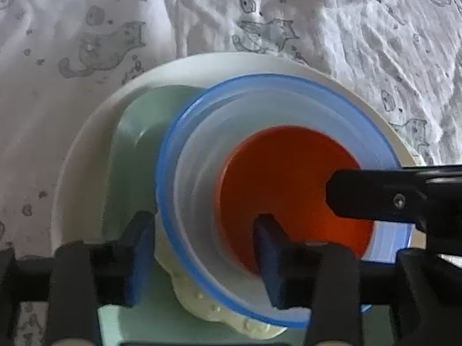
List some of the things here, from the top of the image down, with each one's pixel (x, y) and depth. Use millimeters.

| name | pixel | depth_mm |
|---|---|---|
| clear bowl with blue rim | [194, 153] | 163 |
| orange bowl | [284, 173] | 162 |
| white round plate | [77, 210] | 176 |

